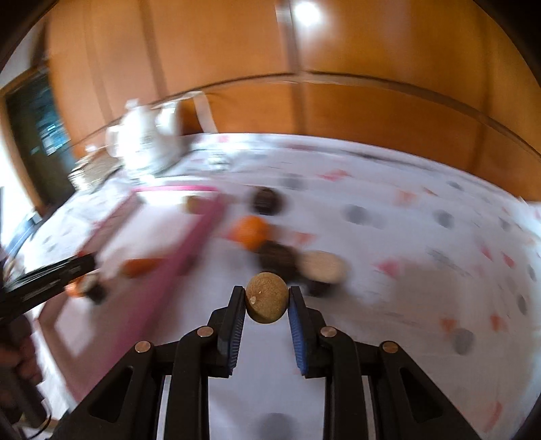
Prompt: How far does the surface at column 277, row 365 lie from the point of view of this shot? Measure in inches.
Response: 6 inches from the camera.

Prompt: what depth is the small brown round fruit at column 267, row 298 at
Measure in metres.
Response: I'd estimate 0.11 metres.

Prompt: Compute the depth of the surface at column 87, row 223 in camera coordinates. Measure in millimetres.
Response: About 338 millimetres.

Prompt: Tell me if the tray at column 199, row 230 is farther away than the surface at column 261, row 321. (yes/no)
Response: Yes

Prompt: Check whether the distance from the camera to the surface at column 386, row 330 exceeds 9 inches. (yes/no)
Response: No

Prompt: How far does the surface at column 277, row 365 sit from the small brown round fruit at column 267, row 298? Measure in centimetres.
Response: About 8 centimetres.

